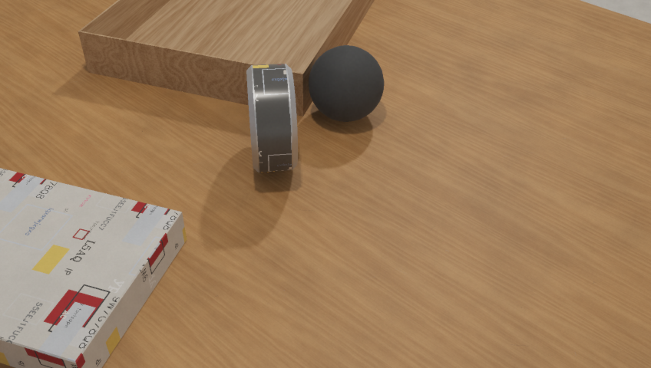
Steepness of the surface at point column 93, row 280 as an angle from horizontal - 0°
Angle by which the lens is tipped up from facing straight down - 49°
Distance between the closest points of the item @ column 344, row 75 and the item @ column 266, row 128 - 2 centimetres
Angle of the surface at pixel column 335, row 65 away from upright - 56°
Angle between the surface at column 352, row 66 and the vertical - 58°
